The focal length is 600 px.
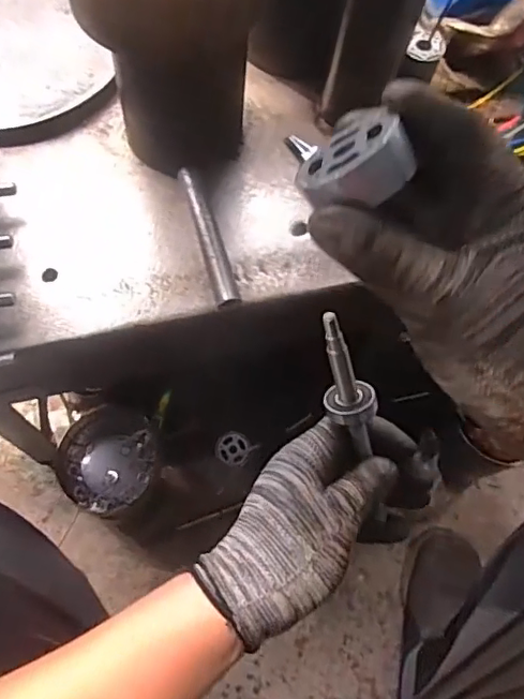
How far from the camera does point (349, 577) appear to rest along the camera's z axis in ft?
2.82

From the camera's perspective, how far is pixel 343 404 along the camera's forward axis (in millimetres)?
374

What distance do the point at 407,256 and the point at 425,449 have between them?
1.955 feet

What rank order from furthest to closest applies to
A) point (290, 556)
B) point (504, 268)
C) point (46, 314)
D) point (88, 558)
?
point (88, 558)
point (46, 314)
point (290, 556)
point (504, 268)

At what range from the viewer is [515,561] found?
51.0 cm

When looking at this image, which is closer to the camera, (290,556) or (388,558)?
(290,556)

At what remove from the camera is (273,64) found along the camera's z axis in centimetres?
58.9

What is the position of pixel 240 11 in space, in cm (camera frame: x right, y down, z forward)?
(-1.4, -23.1, 38.7)

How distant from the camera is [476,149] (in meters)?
0.25

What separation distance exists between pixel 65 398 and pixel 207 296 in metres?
0.45

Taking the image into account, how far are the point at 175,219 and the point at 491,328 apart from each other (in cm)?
34.4

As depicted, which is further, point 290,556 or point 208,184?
point 208,184

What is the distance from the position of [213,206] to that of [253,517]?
291 millimetres

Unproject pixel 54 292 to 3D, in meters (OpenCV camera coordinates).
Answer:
(-0.178, -0.049, 0.495)

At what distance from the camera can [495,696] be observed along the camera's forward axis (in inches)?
17.81

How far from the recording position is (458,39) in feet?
2.27

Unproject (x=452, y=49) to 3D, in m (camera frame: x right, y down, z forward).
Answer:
(0.229, -0.362, 0.708)

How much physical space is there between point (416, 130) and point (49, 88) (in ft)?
1.40

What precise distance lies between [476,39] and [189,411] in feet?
2.02

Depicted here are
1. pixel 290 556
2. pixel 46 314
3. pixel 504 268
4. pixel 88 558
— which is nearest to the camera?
pixel 504 268

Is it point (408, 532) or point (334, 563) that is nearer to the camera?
point (334, 563)

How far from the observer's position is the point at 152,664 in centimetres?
33.7

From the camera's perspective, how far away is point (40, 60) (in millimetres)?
552
